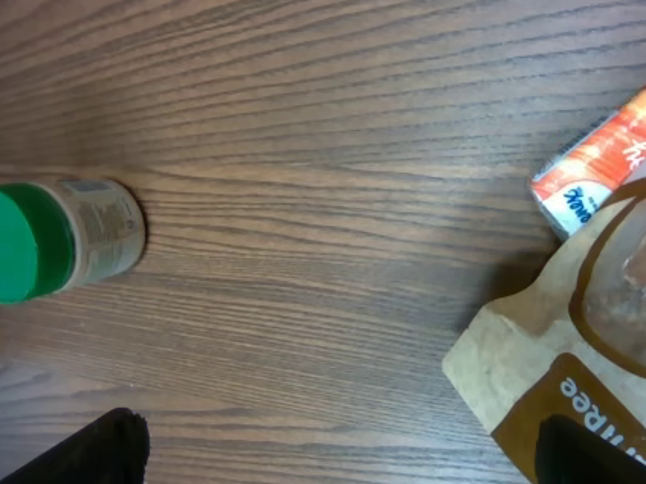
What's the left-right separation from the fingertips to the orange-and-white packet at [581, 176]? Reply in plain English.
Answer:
Estimate: 102 mm to the right.
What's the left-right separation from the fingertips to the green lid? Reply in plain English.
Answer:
Estimate: 181 mm to the left.
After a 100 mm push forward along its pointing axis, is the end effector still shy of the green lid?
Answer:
yes
